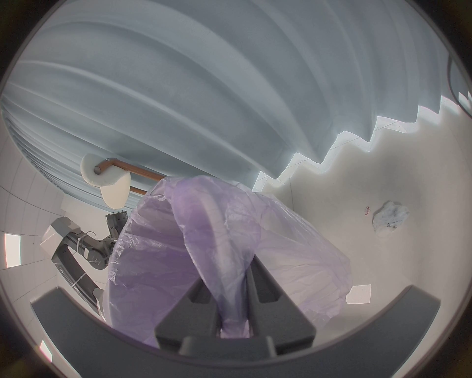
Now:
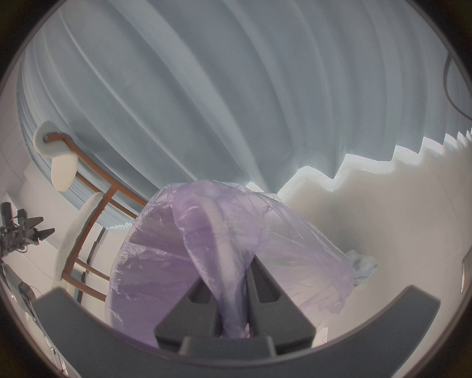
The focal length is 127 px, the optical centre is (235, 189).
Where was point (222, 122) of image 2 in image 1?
[274, 109]
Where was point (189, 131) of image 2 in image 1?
[241, 120]
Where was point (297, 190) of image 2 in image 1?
[339, 154]
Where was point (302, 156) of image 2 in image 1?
[339, 123]
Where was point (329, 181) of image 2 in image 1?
[365, 143]
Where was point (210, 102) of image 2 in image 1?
[262, 95]
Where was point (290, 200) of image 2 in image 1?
[334, 163]
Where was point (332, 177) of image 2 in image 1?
[368, 140]
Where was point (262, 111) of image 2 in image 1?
[306, 93]
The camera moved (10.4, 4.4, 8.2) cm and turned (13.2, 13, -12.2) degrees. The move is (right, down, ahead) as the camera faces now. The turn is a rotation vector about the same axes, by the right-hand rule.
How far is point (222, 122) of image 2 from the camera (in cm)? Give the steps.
Same point in image 1: (274, 109)
Lens distortion: too large to triangulate
Depth: about 30.5 cm
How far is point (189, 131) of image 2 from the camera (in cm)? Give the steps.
Same point in image 1: (241, 120)
Lens distortion: too large to triangulate
Depth: about 35.5 cm
